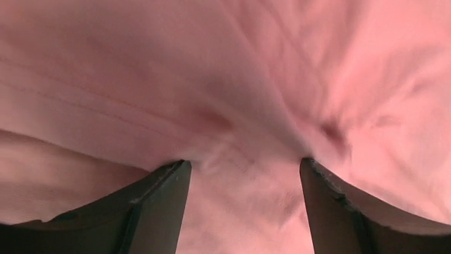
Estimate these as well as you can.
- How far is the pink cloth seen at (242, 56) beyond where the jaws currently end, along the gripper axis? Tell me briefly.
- 26 millimetres or so.
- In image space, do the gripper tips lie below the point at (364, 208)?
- No.
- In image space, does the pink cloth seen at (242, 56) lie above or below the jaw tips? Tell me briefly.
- In the picture, the pink cloth seen at (242, 56) is above the jaw tips.
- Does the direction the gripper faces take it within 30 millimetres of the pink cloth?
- No.
